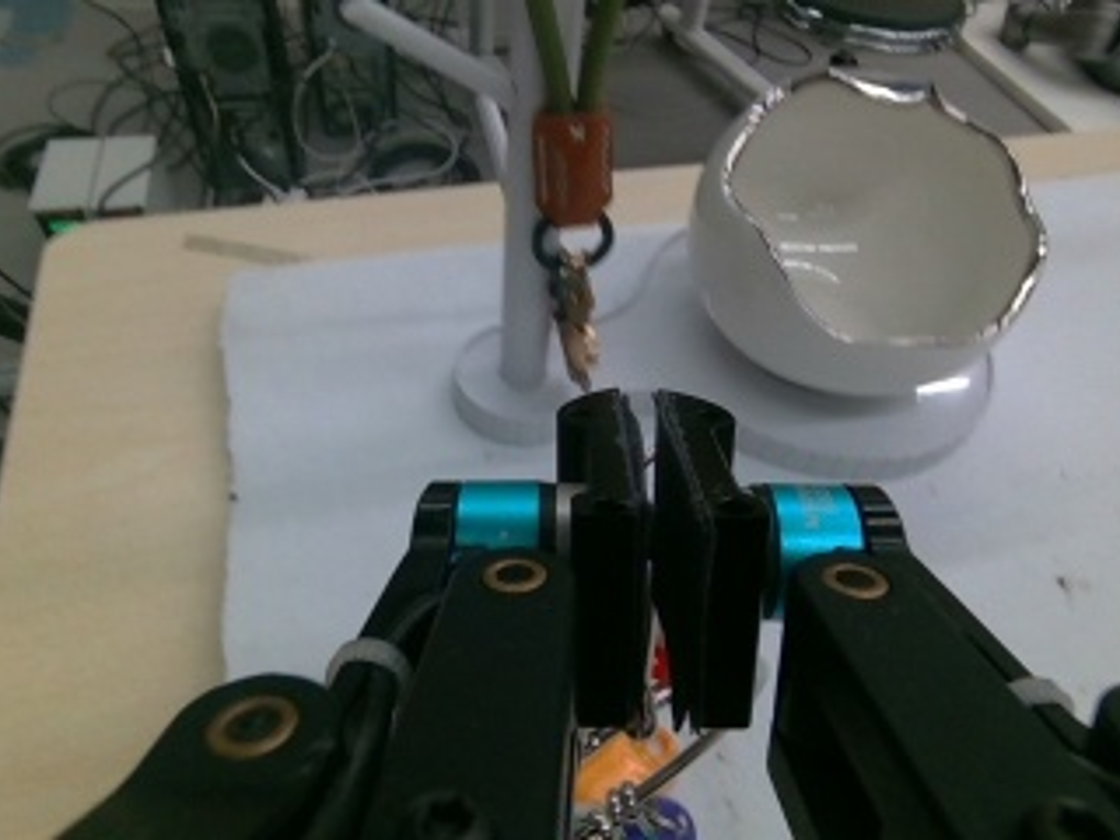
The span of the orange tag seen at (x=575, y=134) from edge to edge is 0.02 metres.
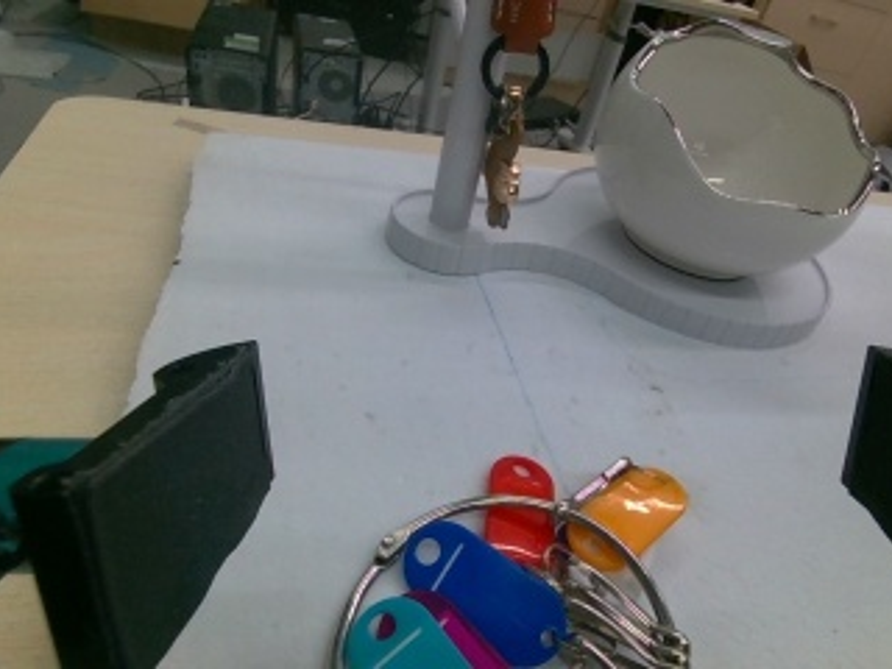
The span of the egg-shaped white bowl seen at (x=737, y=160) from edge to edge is 0.13 metres.
